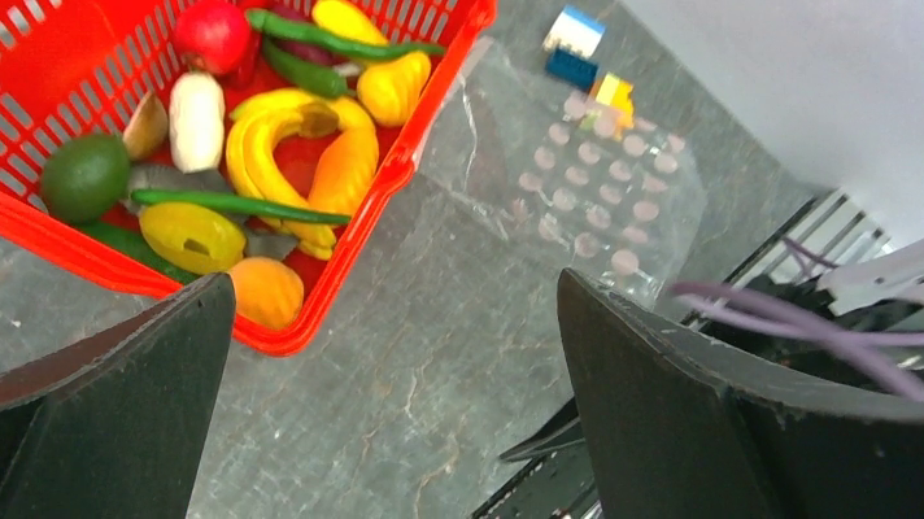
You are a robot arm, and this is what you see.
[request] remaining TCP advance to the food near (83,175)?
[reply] Still 10 in.
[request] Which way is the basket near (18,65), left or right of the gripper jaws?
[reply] Left, no doubt.
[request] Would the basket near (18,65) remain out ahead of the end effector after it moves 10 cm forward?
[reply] yes
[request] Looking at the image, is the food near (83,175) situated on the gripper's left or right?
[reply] Confirmed: left.
